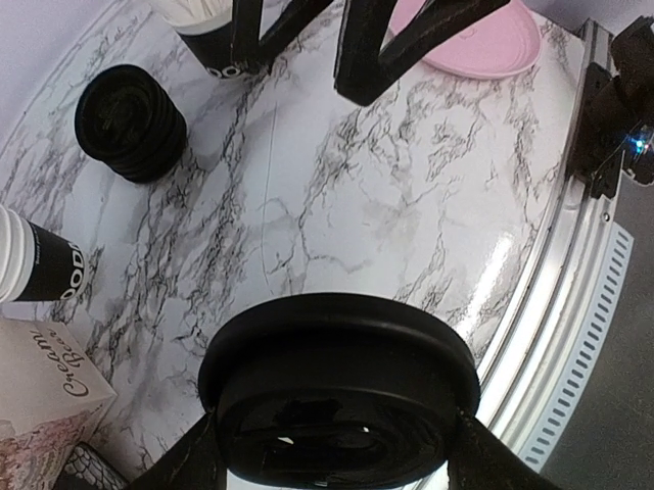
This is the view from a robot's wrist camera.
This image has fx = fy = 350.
Input: How much more depth does the spot at pixel column 78, row 198 have than the spot at pixel column 352, row 384?
A. 25.7 cm
B. 14.6 cm
Output: A
Input: At what distance from the camera does the spot at pixel column 115, row 283 appear?
A. 19.9 cm
B. 30.8 cm
Output: B
Input: What's the camera depth reading for the spot at pixel column 535, row 429?
A. 26.3 cm
B. 44.9 cm
Output: A
Input: Give me the direct distance from the spot at pixel column 352, row 384 to the spot at pixel column 193, row 370.
A. 26.7 cm
B. 44.9 cm
C. 15.8 cm
D. 75.6 cm
Output: A
